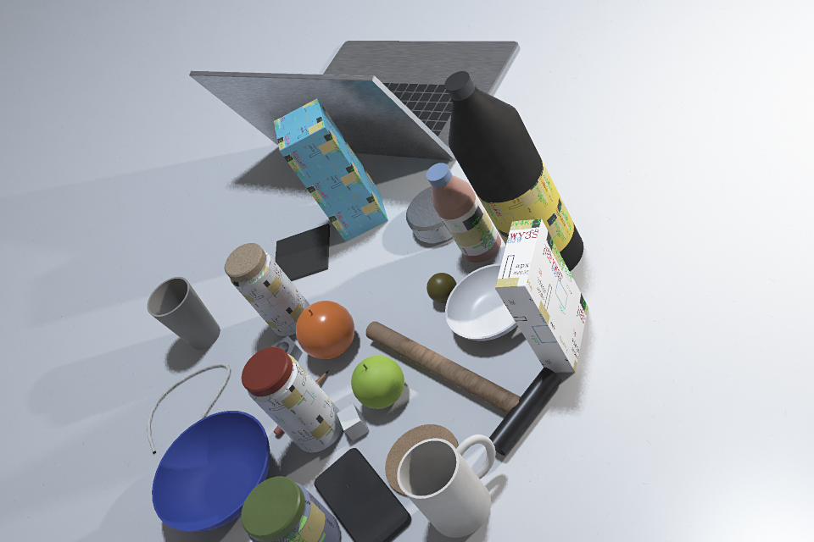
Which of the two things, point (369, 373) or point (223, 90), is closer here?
point (369, 373)

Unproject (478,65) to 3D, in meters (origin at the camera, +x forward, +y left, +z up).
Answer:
(1.752, -0.111, 0.317)

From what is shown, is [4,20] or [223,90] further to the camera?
[4,20]

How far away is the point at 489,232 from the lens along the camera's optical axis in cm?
148.2

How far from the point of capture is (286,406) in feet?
4.408

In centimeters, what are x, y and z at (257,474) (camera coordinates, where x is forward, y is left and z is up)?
(143.4, 18.9, -25.8)

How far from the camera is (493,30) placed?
1814 mm

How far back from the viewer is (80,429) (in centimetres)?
164.0

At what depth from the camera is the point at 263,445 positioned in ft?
4.709

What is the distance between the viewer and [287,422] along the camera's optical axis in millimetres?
1365

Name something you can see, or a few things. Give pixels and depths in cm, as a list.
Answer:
- tile (303, 252): 166.4 cm
- phone (362, 500): 133.5 cm

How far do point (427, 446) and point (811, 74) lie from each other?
2.304 ft

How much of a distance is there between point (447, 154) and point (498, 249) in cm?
20.4

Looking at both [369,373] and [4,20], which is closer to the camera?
[369,373]

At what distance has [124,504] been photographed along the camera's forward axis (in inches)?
59.44

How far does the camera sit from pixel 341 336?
1.468 m

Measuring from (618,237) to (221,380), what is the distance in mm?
578

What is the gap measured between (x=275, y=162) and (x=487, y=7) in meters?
0.429
